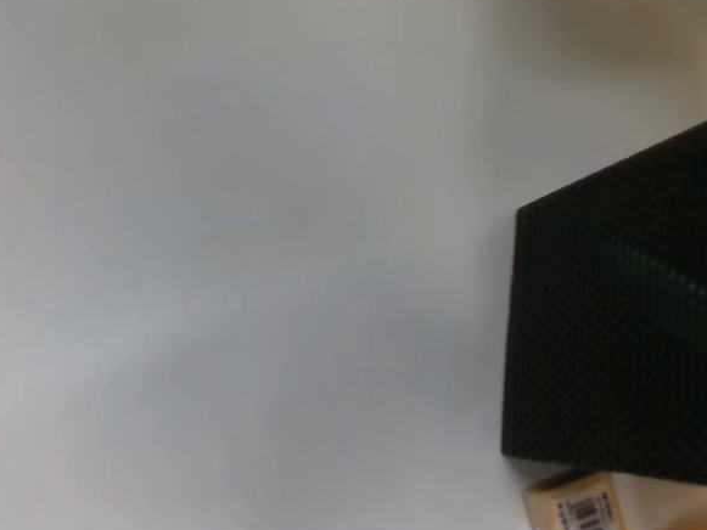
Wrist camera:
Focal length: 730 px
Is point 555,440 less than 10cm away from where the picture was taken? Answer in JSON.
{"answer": false}
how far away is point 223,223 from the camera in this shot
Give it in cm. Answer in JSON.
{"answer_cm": 19.3}
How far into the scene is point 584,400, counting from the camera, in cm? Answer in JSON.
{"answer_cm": 17.8}
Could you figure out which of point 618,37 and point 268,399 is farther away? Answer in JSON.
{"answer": "point 618,37"}
